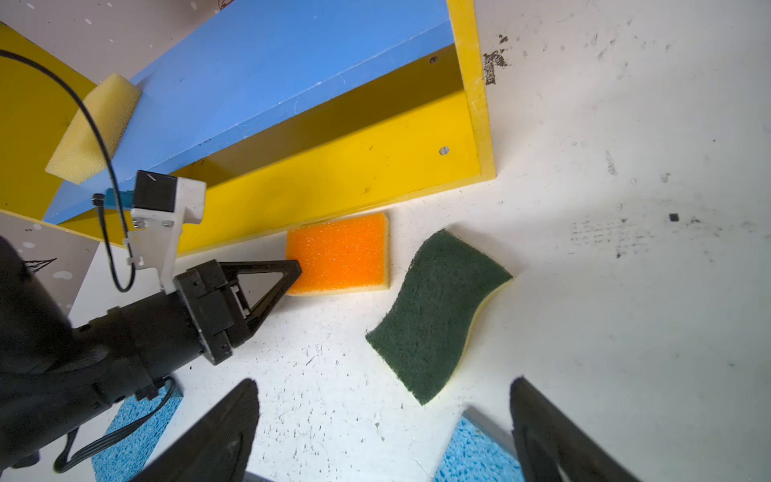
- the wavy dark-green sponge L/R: right
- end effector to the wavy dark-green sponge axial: 102 millimeters
